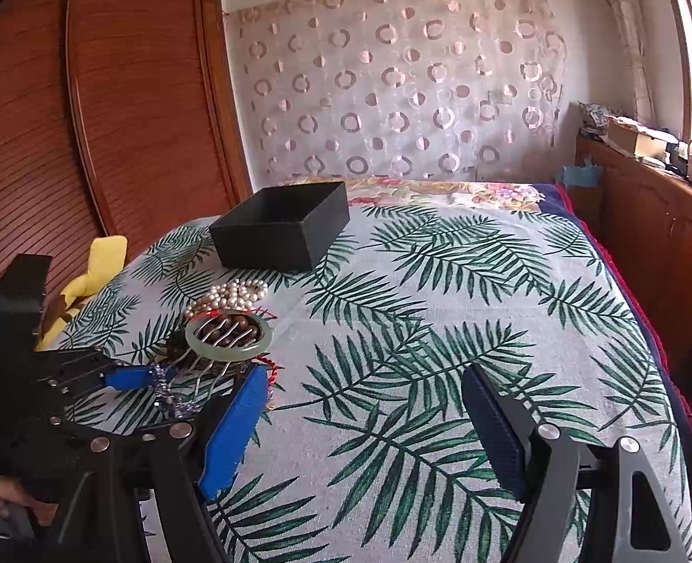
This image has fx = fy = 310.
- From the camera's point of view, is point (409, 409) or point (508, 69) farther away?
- In terms of distance to the camera, between point (508, 69) and point (409, 409) the larger belongs to point (508, 69).
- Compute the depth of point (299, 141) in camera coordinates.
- The range from the camera to point (299, 141) is 2117 mm.
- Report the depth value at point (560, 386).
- The range from the camera to point (560, 386) is 156 mm.
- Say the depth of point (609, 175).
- Point (609, 175) has a depth from the camera of 1165 mm.
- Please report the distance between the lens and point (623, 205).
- Point (623, 205) appears at a camera distance of 1067 mm.
